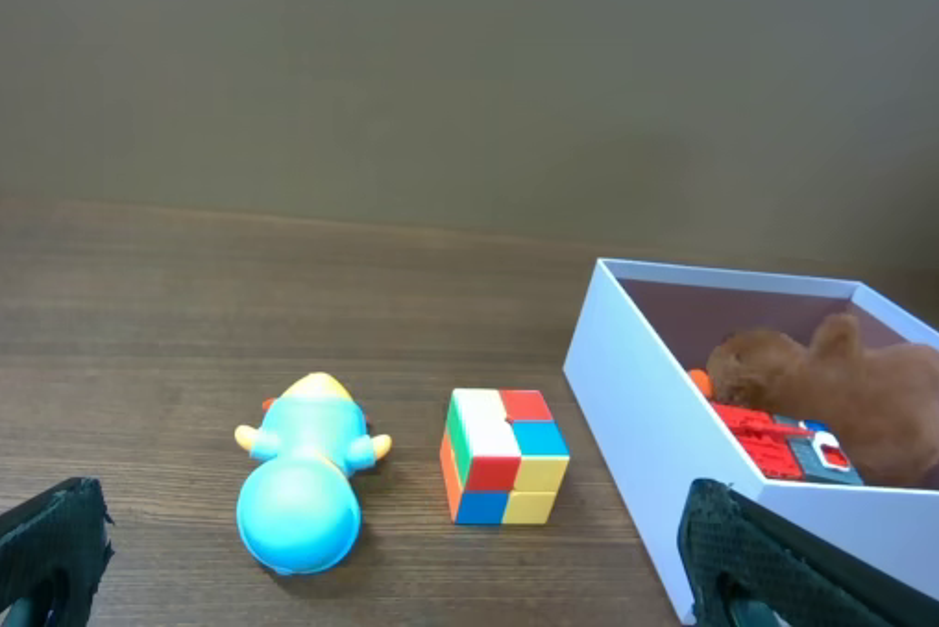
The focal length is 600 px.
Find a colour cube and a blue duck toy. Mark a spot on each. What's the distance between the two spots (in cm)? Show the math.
Colour cube: pixel (503, 450), depth ~ 28.2 cm
Blue duck toy: pixel (298, 516), depth ~ 24.7 cm
Gap in the image plane ~ 9.2 cm
Depth gap = 28.2 - 24.7 = 3.5 cm
Total distance = sqrt(gap in the image plane**2 + depth gap**2) = sqrt(9.2**2 + 3.5**2) = 9.8 cm
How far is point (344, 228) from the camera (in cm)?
60.5
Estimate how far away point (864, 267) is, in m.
0.679
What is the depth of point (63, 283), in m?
0.457
